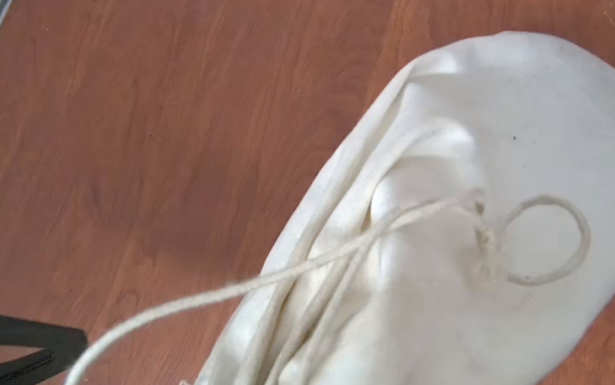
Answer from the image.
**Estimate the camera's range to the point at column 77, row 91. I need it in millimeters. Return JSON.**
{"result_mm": 500}

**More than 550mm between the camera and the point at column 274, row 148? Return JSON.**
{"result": false}

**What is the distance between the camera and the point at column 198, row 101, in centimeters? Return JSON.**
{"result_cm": 43.1}

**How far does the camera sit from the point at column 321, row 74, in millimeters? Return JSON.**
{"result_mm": 388}

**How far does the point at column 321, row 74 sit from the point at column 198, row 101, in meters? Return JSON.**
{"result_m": 0.126}

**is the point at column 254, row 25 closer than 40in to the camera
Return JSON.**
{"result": true}

